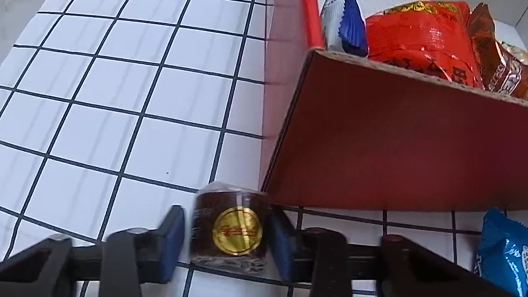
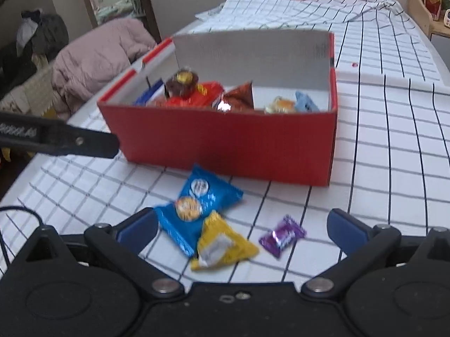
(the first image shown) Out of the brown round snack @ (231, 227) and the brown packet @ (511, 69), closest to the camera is the brown round snack.
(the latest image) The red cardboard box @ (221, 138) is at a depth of 26.5 cm.
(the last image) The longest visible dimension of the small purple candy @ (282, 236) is 4.2 cm.
